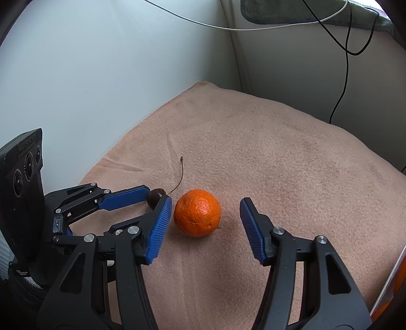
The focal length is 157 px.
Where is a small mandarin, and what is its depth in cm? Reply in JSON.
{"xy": [197, 212], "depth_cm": 11.0}
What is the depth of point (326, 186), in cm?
11.5
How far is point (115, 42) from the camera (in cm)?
15.0
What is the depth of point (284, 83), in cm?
28.8
